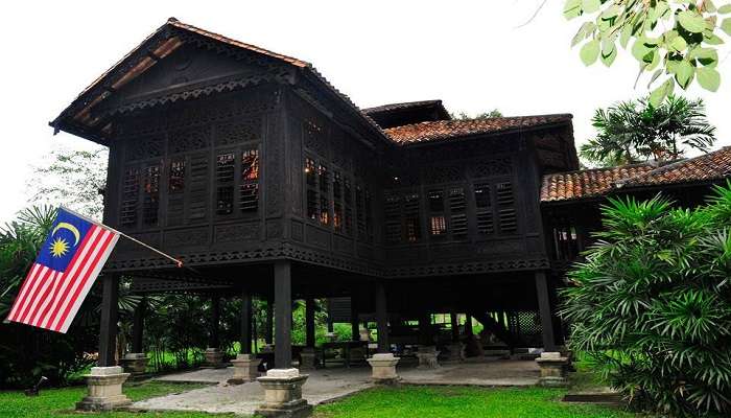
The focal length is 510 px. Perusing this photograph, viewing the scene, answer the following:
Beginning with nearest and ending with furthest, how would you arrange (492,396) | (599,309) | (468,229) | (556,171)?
(599,309)
(492,396)
(468,229)
(556,171)

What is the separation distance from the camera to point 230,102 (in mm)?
11055

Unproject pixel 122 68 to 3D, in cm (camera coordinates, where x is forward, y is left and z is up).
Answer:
(1104, 526, 304)

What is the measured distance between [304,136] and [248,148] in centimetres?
125

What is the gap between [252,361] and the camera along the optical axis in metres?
15.1

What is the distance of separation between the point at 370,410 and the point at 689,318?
566 centimetres

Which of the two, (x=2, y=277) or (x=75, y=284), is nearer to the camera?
(x=75, y=284)

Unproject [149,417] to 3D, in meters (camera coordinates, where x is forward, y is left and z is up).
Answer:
(9.72, 4.12, -3.98)

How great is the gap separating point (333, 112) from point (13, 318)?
7.56 m

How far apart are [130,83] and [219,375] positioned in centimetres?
1000

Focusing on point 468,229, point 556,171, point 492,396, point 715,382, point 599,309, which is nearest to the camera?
point 715,382

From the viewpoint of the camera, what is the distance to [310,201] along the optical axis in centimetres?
1100

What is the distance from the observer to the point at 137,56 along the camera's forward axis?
36.1 feet

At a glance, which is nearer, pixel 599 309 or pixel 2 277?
pixel 599 309

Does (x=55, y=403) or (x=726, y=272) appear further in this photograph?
(x=55, y=403)

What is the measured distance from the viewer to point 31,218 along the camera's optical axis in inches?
653

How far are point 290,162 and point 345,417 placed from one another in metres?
4.93

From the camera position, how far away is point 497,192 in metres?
13.6

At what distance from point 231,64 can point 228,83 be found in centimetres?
73

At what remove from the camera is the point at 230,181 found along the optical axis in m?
10.7

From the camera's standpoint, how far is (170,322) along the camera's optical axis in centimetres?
2162

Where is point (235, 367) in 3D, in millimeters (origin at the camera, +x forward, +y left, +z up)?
(15078, 3849, -4684)

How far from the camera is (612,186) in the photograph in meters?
13.3
